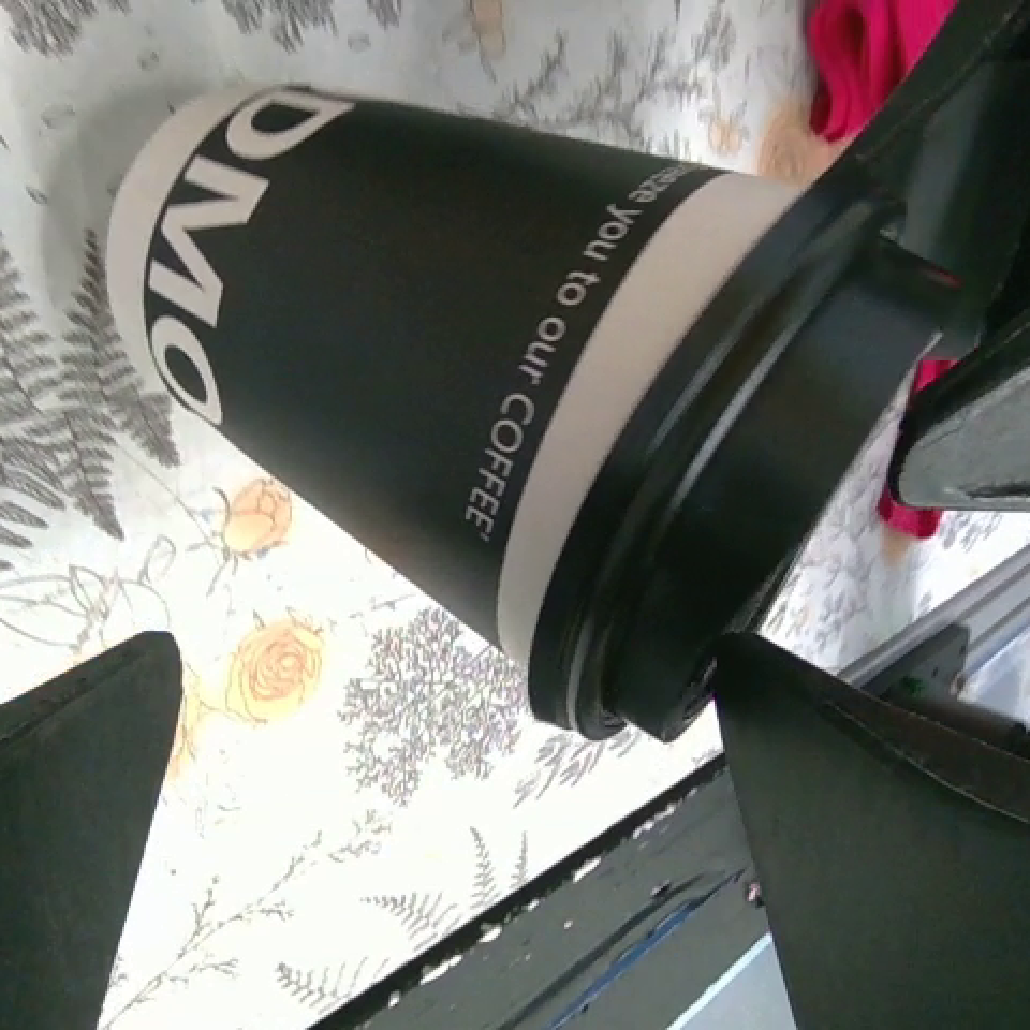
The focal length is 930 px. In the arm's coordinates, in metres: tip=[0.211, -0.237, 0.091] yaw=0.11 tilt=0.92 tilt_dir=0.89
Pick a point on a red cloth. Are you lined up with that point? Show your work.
Red cloth: pixel (865, 54)
Going straight down, the gripper lands at: (450, 640)
Error right in the picture ~ 0.242 m
Error up in the picture ~ 0.127 m
Picture right, in the arm's axes = (cos(yaw), sin(yaw)) = (cos(0.11), sin(0.11)) = (0.994, 0.110)
Picture up, in the arm's axes = (-sin(yaw), cos(yaw)) = (-0.110, 0.994)
Move = error right * picture right + error up * picture up = 0.242 * (0.994, 0.110) + 0.127 * (-0.110, 0.994) = (0.227, 0.153) m
New position = tip + move = (0.211, -0.237) + (0.227, 0.153) = (0.438, -0.084) m
Length of the move = sqrt(0.227**2 + 0.153**2) = 0.274 m
Lined up (within 0.02 m)? 0.274 >= 0.02, so no
